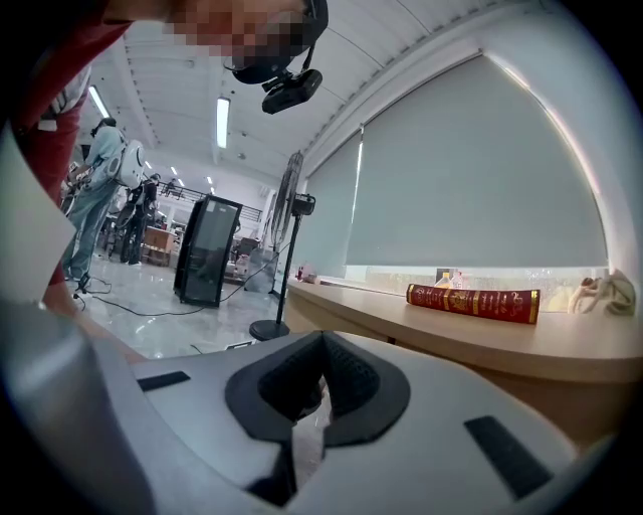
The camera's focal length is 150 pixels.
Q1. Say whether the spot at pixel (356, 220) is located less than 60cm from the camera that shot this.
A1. no

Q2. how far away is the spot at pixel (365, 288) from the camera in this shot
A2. 122.1cm

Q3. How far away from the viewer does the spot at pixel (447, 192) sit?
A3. 73.0cm

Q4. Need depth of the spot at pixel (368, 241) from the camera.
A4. 124.2cm

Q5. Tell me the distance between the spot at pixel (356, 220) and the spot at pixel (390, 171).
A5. 55.1cm

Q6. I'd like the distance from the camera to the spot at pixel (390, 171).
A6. 117.2cm

